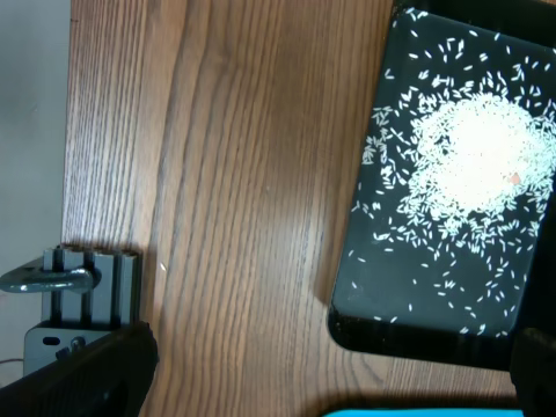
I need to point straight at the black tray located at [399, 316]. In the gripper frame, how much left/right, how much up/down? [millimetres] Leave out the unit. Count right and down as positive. [54, 148]
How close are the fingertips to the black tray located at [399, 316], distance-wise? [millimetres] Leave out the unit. 234
